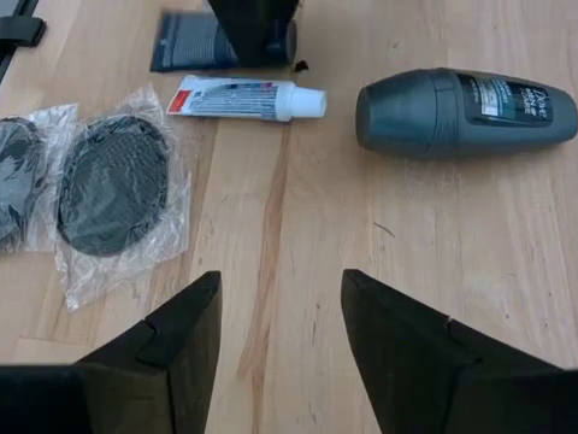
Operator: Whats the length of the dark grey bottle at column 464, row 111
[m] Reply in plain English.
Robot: It comes to about 0.110 meters.
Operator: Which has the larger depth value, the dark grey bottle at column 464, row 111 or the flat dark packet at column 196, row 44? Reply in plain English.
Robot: That would be the flat dark packet.
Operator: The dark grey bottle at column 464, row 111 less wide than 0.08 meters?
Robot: Yes
